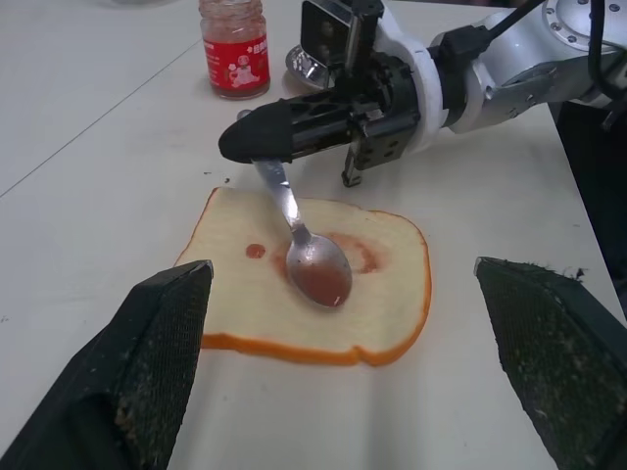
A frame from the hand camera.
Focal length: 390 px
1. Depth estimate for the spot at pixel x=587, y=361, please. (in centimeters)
6 cm
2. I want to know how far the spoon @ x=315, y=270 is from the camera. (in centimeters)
19 cm
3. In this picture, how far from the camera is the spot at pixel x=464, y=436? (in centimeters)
16 cm
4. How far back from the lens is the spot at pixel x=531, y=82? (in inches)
9 in
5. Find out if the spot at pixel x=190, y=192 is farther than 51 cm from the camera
no
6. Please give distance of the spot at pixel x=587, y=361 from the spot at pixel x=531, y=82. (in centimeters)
21 cm
